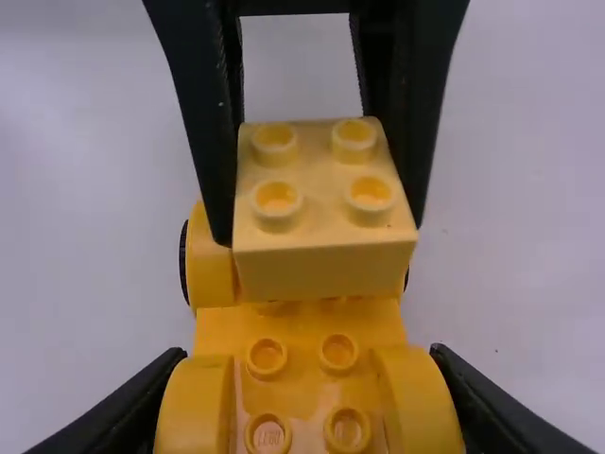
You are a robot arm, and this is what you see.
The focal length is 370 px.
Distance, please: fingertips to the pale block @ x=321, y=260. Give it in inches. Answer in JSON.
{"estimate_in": 1.5}

